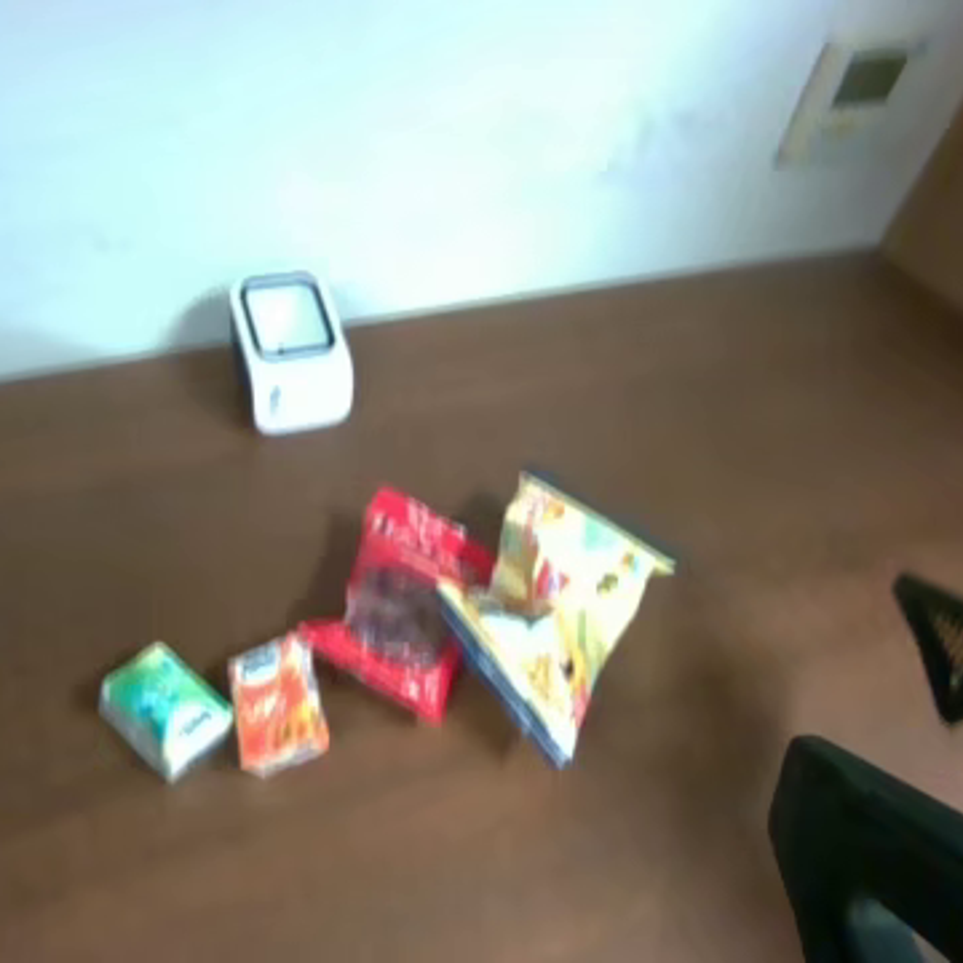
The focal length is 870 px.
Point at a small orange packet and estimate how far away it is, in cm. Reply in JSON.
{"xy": [276, 694], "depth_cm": 55.2}
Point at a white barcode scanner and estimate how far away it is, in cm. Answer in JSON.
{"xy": [292, 351], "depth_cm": 74.4}
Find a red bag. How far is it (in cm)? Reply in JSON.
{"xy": [389, 643], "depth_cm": 58.1}
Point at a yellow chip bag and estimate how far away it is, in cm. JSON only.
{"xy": [539, 627], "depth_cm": 55.4}
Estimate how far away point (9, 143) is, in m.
0.648
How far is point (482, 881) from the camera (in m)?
0.515
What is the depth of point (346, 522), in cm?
70.2
